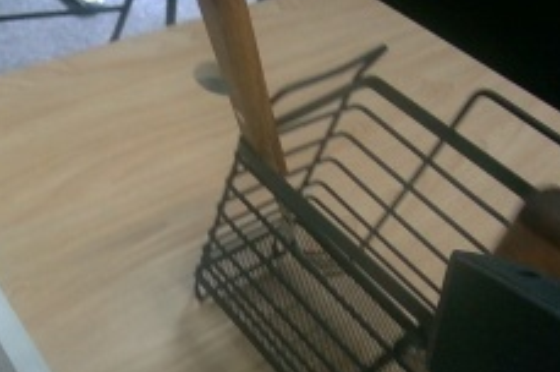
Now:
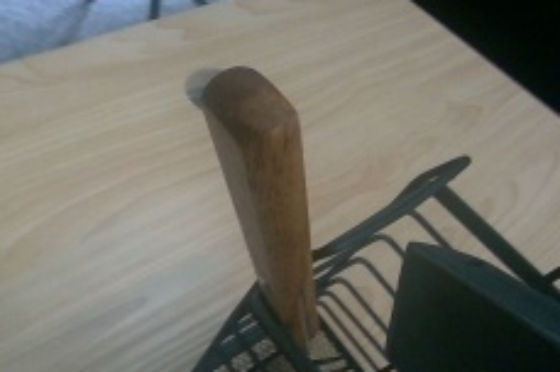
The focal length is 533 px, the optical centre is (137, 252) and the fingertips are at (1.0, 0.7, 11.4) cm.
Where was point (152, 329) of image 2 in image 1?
[174, 243]
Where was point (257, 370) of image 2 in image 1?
[264, 265]
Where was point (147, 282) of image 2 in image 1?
[169, 211]
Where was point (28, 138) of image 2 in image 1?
[66, 112]
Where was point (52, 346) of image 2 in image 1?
[91, 256]
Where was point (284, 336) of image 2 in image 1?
[262, 166]
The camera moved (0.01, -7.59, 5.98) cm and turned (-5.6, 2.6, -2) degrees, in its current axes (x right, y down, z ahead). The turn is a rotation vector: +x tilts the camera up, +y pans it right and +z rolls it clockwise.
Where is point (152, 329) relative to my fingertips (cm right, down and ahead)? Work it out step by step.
Match in image 1: (174, 243)
Lens distortion: small
With the camera's turn undone = (174, 243) rotated by (5.6, -2.6, 2) degrees = (151, 192)
Parallax in y = 192 − 329 = -137 px
Pixels from centre = 192 − 252 = -60 px
Depth = (focal length × move down − pixels from centre × move ahead) ÷ parallax = (533 × (-7.59) − (-60) × 5.98) ÷ (-137) = (-4045.47 − (-358.8)) ÷ (-137) = -3686.67 ÷ (-137) = 26.9 cm
Right of the camera = (x − centre x) × depth ÷ focal length = (152 − 137) × 26.9 ÷ 533 = 0.8 cm
Down from the camera = (y − centre y) × depth ÷ focal length = (329 − 252) × 26.9 ÷ 533 = 3.9 cm
From the fingertips = (right, down, depth) − fingertips = (0.8, 3.9, 26.9) − (1.0, 0.7, 11.4) = (-0.2, 3.2, 15.5) cm
Between the fingers? no
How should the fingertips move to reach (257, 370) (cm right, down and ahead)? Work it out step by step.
Match in image 1: (264, 265)
Lens distortion: small
With the camera's turn undone = (264, 265) rotated by (5.6, -2.6, 2) degrees = (239, 217)
Parallax in y = 217 − 370 = -153 px
Pixels from centre = 217 − 252 = -35 px
Depth = (focal length × move down − pixels from centre × move ahead) ÷ parallax = (533 × (-7.59) − (-35) × 5.98) ÷ (-153) = (-4045.47 − (-209.3)) ÷ (-153) = -3836.17 ÷ (-153) = 25.1 cm
Right of the camera = (x − centre x) × depth ÷ focal length = (257 − 137) × 25.1 ÷ 533 = 5.7 cm
Down from the camera = (y − centre y) × depth ÷ focal length = (370 − 252) × 25.1 ÷ 533 = 5.6 cm
From the fingertips = (right, down, depth) − fingertips = (5.7, 5.6, 25.1) − (1.0, 0.7, 11.4) = (4.7, 4.9, 13.7) cm
Between the fingers? no
